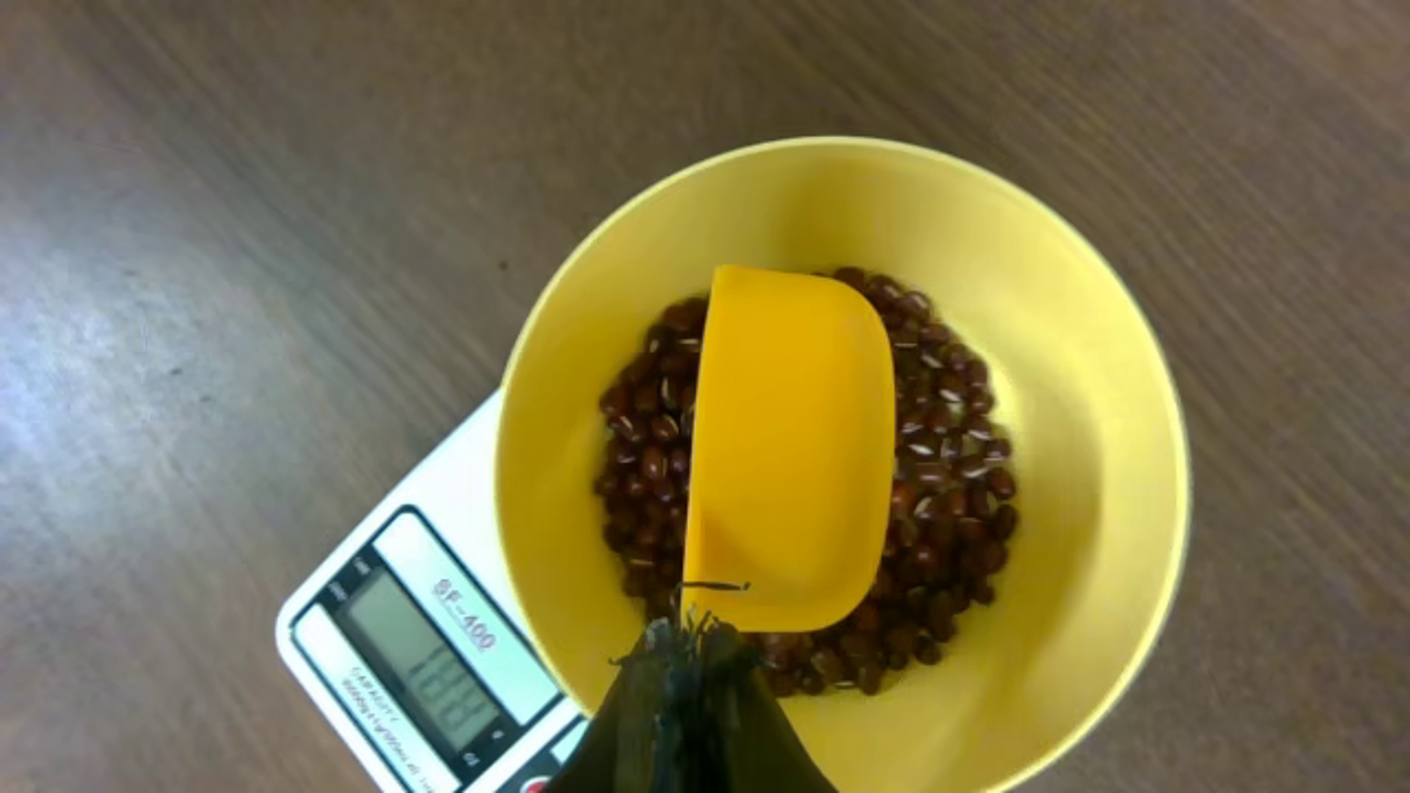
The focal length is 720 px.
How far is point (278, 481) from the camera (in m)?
0.225
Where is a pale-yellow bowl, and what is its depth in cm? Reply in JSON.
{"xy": [805, 205], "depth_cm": 14.4}
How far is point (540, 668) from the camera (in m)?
0.187
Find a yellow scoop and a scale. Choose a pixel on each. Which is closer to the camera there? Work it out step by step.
Yellow scoop: at (796, 393), depth ≈ 11.2 cm
Scale: at (408, 657), depth ≈ 19.5 cm
Depths: 11.2 < 19.5
Closer: yellow scoop
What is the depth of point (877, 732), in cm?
13.6
